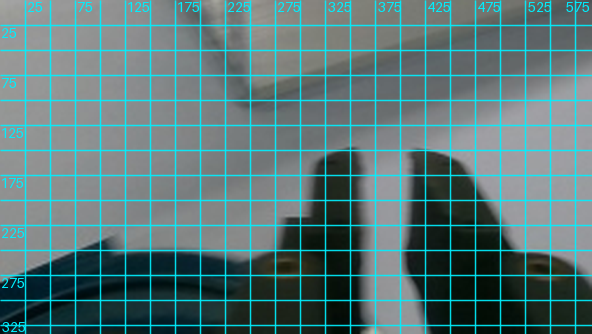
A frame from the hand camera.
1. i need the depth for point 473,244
approximately 8 centimetres
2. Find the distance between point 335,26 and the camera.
approximately 31 centimetres
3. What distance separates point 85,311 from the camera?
approximately 13 centimetres
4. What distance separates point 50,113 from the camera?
approximately 28 centimetres
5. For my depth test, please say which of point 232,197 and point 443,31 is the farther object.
point 443,31
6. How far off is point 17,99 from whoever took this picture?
approximately 28 centimetres
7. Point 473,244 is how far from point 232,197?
approximately 18 centimetres
